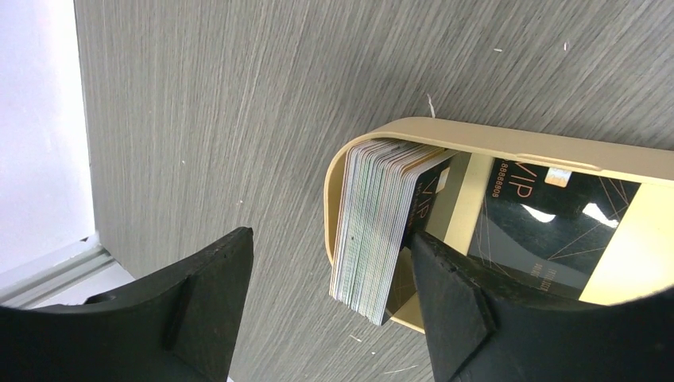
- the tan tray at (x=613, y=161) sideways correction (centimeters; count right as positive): +9.7
